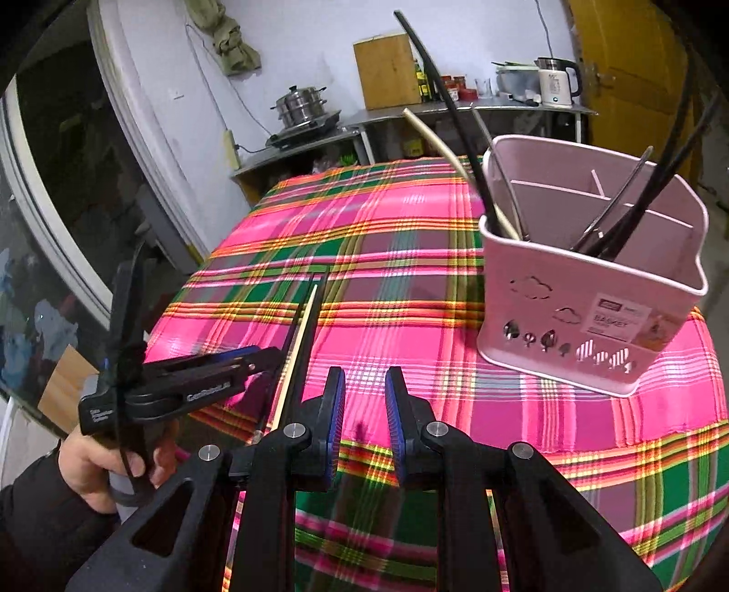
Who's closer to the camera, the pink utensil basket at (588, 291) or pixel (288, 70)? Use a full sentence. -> Of the pink utensil basket at (588, 291) and pixel (288, 70), the lower depth value goes to the pink utensil basket at (588, 291).
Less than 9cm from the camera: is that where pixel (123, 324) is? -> No.
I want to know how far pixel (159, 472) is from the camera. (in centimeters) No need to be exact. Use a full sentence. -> The depth at pixel (159, 472) is 14cm.
